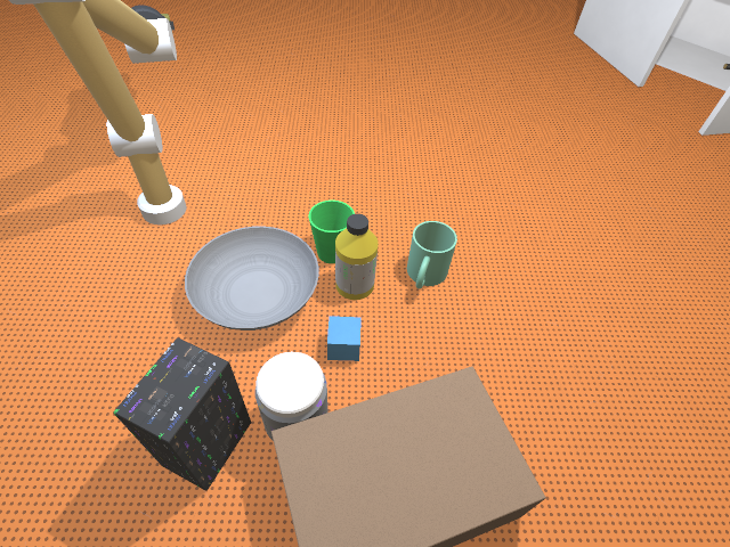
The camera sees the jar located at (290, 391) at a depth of fifty-two centimetres.
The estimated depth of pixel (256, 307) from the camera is seventy-one centimetres.
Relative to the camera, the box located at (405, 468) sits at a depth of forty-nine centimetres.
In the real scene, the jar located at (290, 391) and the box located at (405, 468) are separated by fifteen centimetres, point to point.
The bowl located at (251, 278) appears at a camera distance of seventy-five centimetres.
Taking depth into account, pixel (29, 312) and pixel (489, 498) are sixty-eight centimetres apart.
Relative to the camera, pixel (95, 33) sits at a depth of fifty-two centimetres.
